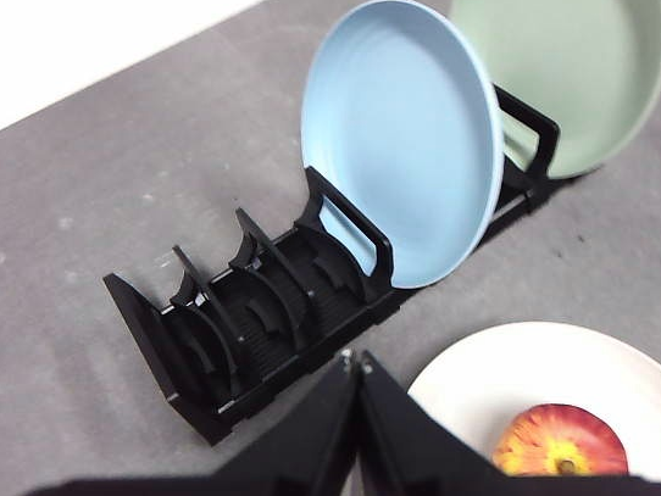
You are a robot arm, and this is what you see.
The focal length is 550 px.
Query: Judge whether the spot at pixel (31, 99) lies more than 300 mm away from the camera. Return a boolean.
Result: true
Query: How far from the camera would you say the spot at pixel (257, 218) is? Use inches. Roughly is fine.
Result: The camera is 20 in from the spot at pixel (257, 218).
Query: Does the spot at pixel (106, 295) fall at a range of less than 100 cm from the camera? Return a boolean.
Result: true
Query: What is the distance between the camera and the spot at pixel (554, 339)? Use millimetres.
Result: 366 mm, roughly.
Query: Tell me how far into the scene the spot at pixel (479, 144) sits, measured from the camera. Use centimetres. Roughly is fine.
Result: 34 cm or so.
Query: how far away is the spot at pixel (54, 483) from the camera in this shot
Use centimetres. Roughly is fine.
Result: Around 40 cm.
